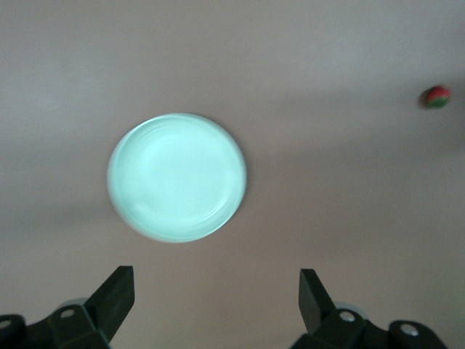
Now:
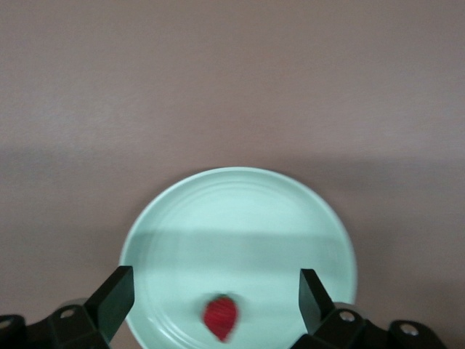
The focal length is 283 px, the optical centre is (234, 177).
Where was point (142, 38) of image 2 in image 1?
[86, 49]
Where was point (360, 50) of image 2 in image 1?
[220, 32]
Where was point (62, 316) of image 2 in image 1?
on the gripper
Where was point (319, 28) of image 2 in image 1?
[192, 23]
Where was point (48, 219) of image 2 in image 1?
[60, 169]
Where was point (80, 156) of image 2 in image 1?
[69, 128]
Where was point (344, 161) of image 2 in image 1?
[225, 102]
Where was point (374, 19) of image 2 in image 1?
[224, 12]
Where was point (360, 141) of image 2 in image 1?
[232, 88]
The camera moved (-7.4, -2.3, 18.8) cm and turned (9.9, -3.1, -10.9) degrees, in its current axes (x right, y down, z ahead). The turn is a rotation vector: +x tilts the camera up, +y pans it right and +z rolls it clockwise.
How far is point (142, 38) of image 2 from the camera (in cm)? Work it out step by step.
Match in image 1: (86, 49)
Lens distortion: small
With the camera's turn undone = (86, 49) rotated by (-9.9, 3.1, 10.9) degrees = (134, 85)
Parallax in y = 85 - 38 = 47 px
Pixels from centre = 85 - 177 = -92 px
Depth = (focal length · move down - pixels from centre · move ahead) / parallax = (283 · (-2.3) - (-92) · 18.8) / 47 = (-650.9 - (-1729.6)) / 47 = 1078.7 / 47 = 23.0 cm
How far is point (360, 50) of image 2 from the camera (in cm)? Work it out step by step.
Match in image 1: (220, 32)
Lens distortion: small
With the camera's turn undone = (220, 32) rotated by (-9.9, 3.1, 10.9) degrees = (257, 90)
Parallax in x = 257 - 360 = -103 px
Pixels from centre = 257 - 234 = 23 px
Depth = (focal length · move right - pixels from centre · move ahead) / parallax = (283 · (-7.4) - 23 · 18.8) / (-103) = (-2094.2 - 432.4) / (-103) = -2526.6 / (-103) = 24.5 cm
